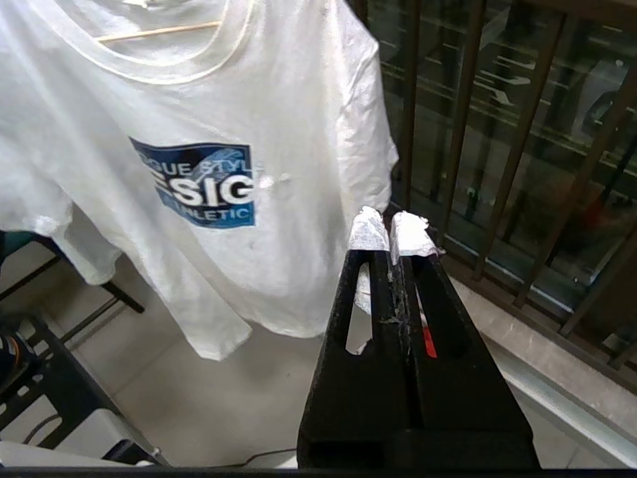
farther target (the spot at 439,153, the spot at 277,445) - The spot at 277,445.
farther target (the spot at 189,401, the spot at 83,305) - The spot at 83,305.
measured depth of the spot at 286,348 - 1.49 metres.
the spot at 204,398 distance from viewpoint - 1.41 metres.
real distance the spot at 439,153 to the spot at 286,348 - 0.86 metres.
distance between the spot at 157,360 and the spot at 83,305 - 0.38 metres.
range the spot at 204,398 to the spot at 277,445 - 0.29 metres.
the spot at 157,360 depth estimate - 1.50 metres.
